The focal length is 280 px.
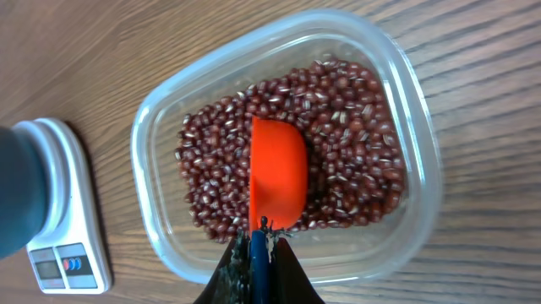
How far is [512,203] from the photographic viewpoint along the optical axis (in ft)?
0.455

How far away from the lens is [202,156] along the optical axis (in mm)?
177

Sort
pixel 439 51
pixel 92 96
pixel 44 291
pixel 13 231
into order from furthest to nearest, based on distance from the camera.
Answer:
pixel 44 291 > pixel 92 96 > pixel 13 231 > pixel 439 51

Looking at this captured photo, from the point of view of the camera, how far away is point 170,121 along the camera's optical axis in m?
0.174

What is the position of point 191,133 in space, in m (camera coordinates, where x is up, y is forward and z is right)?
(0.011, 0.180, -0.050)

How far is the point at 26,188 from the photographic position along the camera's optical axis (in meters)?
0.274

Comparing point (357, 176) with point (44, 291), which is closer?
point (357, 176)

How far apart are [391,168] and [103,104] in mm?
310

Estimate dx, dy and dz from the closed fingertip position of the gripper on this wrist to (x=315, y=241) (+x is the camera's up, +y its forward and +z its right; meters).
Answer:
(-0.027, 0.094, 0.033)

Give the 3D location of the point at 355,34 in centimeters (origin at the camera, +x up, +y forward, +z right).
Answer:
(4.5, 10.6, 3.4)

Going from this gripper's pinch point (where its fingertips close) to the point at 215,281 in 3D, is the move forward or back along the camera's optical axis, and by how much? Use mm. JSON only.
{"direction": "back", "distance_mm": 33}

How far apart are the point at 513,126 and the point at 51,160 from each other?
395mm

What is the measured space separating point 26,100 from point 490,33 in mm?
544

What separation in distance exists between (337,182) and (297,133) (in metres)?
0.035

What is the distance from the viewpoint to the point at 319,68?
0.144m

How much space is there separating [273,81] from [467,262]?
146mm

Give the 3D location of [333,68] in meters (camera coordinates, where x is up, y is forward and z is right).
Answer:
(0.042, 0.141, 0.033)

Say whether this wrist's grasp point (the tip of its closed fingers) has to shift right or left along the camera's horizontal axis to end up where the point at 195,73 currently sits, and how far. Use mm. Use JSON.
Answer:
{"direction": "left", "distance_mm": 38}

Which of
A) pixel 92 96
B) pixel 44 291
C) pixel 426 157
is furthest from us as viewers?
pixel 44 291

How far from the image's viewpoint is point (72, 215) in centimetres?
30.8

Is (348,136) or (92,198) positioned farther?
(92,198)

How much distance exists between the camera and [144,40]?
27.1cm

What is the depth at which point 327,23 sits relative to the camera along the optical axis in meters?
0.110

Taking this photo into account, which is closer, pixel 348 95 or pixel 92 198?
pixel 348 95

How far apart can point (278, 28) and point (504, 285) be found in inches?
6.78

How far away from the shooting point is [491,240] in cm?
14.3

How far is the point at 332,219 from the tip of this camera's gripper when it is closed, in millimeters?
71
